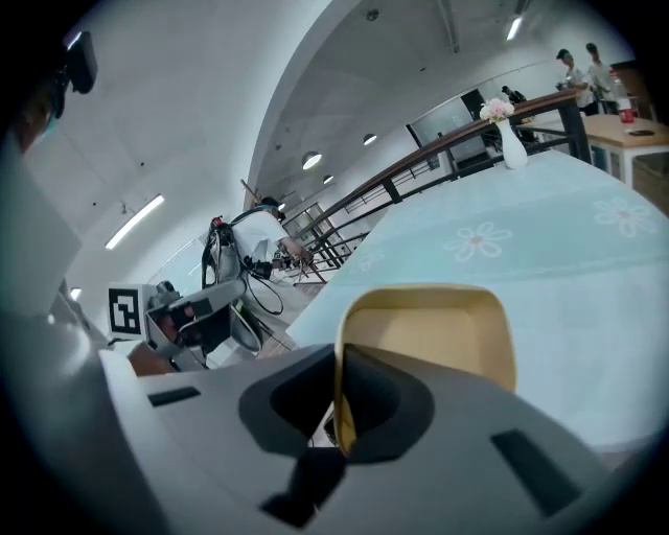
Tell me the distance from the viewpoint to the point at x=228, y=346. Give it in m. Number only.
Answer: 2.733
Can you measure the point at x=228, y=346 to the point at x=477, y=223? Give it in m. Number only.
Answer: 4.072
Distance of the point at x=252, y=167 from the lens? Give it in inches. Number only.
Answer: 72.6
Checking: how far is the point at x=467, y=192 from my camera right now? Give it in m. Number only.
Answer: 0.494
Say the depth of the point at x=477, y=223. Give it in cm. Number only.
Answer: 33.4
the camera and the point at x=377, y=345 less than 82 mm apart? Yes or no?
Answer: no
